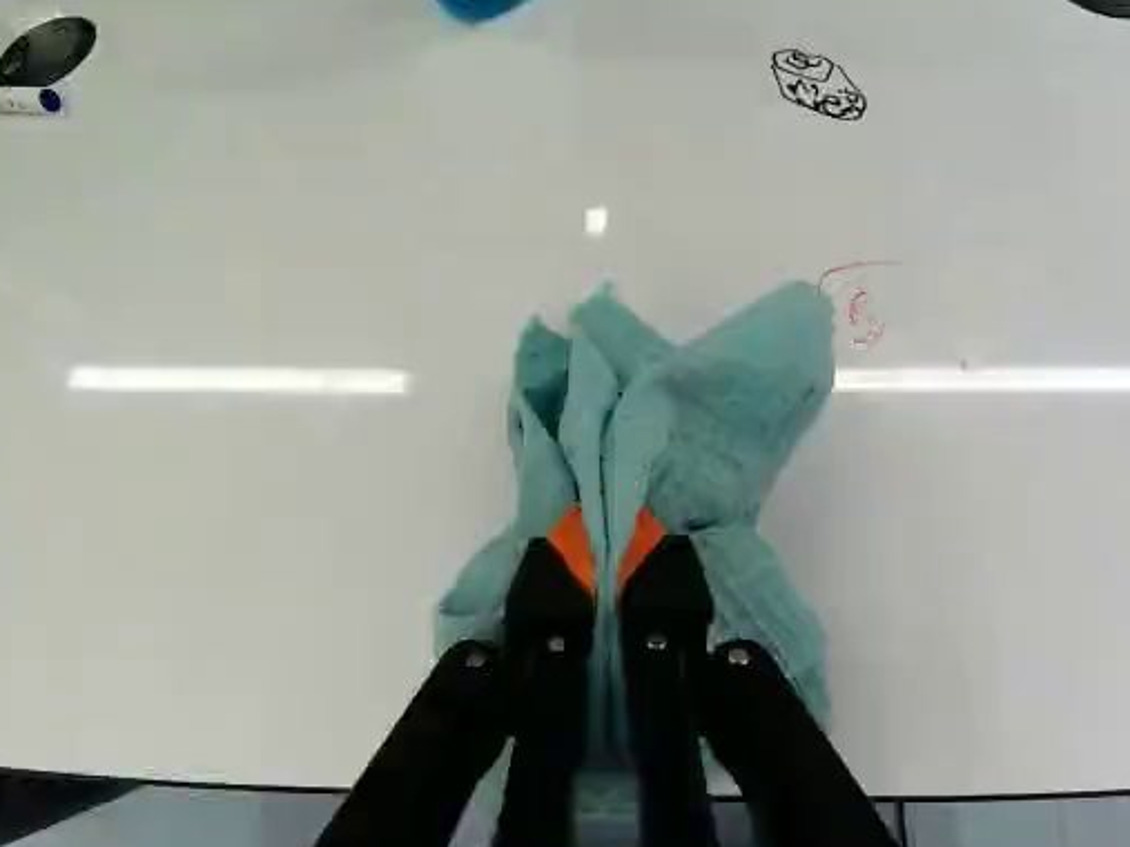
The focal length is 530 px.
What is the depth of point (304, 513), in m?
0.27
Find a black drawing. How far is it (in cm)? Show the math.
Location: (821, 88)
Opposite edges: (772, 61), (866, 108)
Size in the image = √((866 - 772)² + (108 - 61)²) = 105 px
Real size ≈ 7.1 cm
Distance from the camera = focal length · real size / size in the image = 530 · 7.1 / 105 = 35.8 cm
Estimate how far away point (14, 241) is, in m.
0.35
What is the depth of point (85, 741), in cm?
24.0
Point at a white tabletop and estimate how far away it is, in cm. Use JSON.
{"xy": [273, 569], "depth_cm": 26.1}
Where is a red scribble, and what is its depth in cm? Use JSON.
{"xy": [865, 322], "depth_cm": 28.9}
